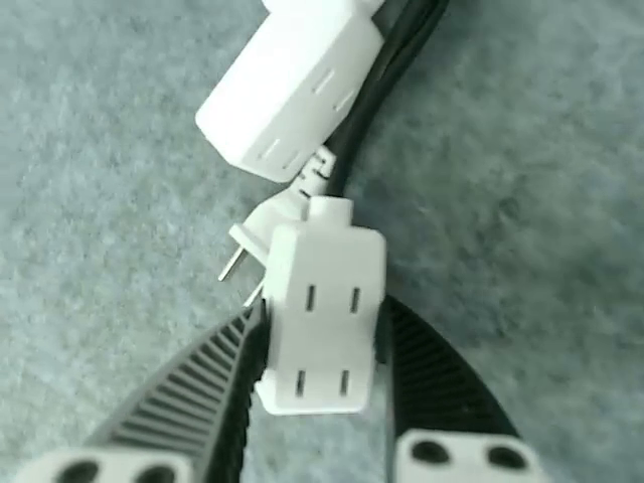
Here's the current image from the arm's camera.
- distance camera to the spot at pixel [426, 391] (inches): 3.6
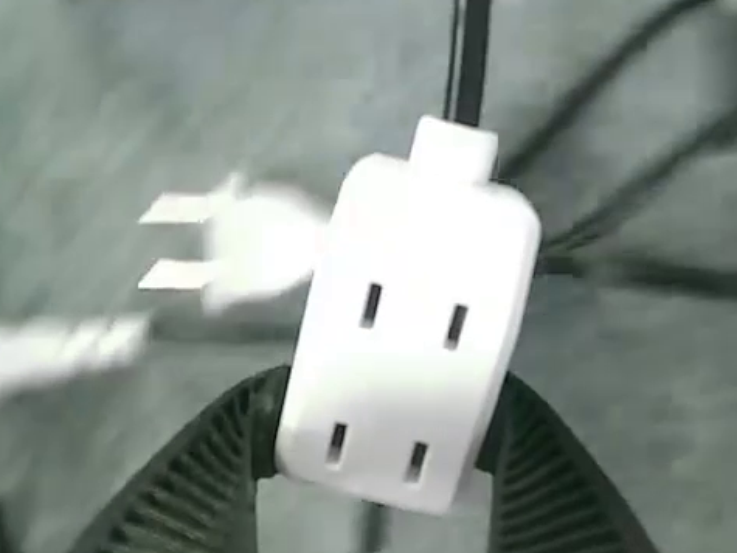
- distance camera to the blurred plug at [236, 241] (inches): 6.4
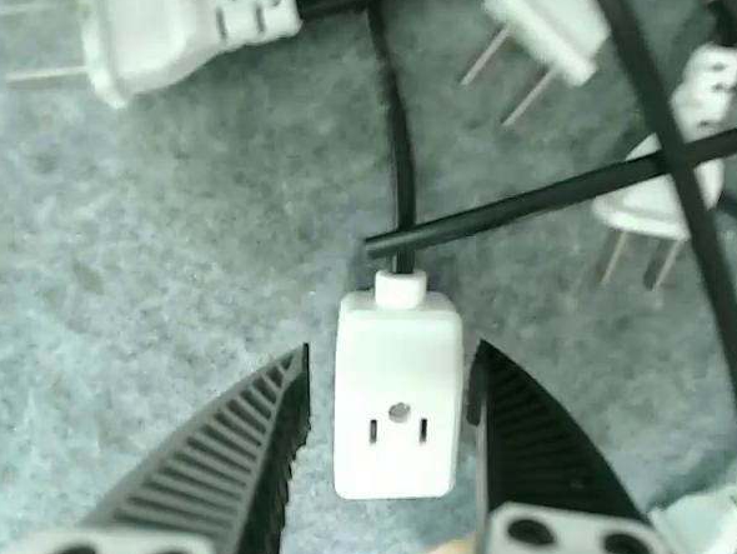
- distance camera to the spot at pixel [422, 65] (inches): 4.5
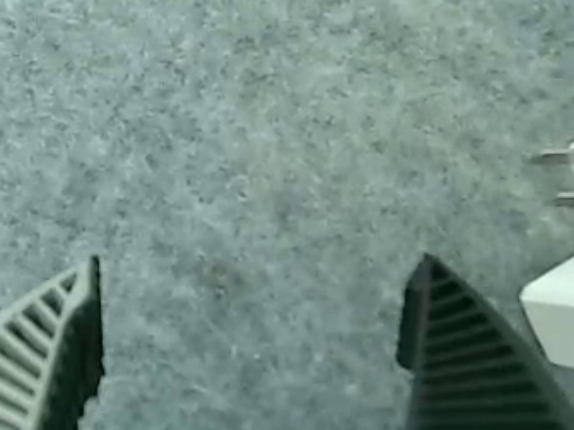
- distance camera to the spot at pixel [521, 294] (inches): 7.3
